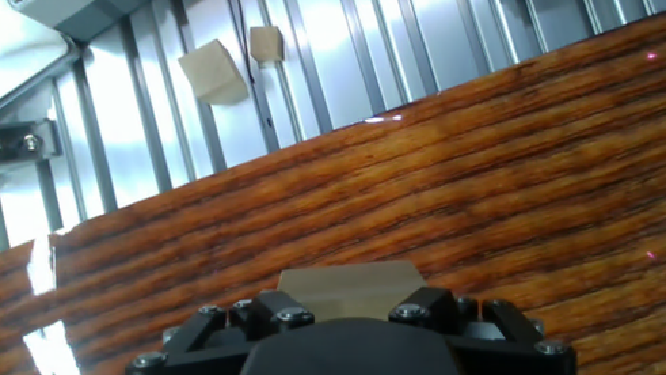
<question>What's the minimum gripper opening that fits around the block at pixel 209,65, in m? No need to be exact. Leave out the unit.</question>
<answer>0.03</answer>
